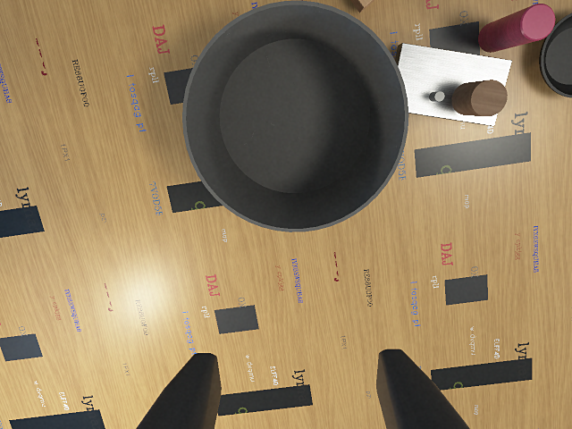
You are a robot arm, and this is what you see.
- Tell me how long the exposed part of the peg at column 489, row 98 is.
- 0.049m
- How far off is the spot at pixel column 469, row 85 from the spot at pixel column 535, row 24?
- 0.070m
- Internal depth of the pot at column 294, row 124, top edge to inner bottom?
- 0.111m
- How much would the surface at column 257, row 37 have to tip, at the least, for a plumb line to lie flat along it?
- 6 deg
